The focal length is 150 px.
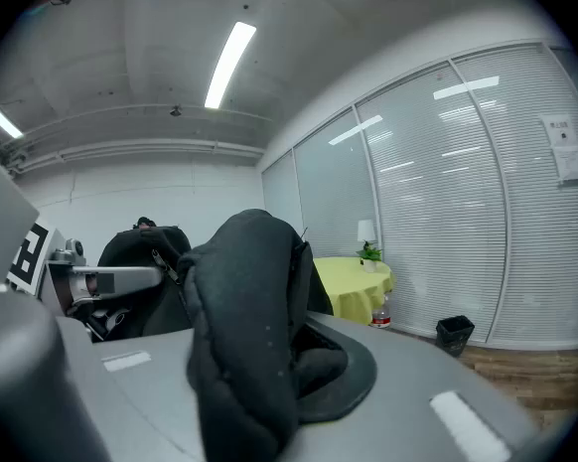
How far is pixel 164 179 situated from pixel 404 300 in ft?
13.189

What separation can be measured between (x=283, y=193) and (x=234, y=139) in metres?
1.679

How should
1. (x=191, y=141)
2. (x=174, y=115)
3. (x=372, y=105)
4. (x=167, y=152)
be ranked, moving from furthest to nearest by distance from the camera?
(x=167, y=152) > (x=191, y=141) > (x=174, y=115) > (x=372, y=105)

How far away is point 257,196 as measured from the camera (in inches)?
126.50

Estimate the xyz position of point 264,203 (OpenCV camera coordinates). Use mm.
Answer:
(-517, -592, 3131)

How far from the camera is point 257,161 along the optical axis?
3190mm

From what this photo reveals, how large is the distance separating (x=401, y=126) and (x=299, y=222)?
1748 millimetres

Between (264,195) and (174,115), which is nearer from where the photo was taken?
(174,115)

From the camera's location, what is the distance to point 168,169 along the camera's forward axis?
2.309 m

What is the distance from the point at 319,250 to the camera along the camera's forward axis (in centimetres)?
202.4

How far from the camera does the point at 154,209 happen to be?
215.6 centimetres

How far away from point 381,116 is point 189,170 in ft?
10.573

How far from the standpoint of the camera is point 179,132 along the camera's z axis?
7.047 feet

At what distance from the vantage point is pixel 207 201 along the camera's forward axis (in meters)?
2.692

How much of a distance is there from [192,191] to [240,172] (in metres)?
1.115

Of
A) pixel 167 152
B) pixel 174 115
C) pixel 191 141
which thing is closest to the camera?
pixel 174 115

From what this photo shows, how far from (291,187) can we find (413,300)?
217.7cm

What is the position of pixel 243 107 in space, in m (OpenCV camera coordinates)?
(-0.904, -2.495, 2.462)

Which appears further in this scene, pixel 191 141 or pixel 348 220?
pixel 191 141

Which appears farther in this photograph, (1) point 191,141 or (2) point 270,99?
(2) point 270,99

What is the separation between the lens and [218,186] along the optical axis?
283.9cm

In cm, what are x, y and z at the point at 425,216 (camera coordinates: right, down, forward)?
(114.9, -12.5, 100.9)

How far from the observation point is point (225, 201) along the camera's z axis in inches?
113.66
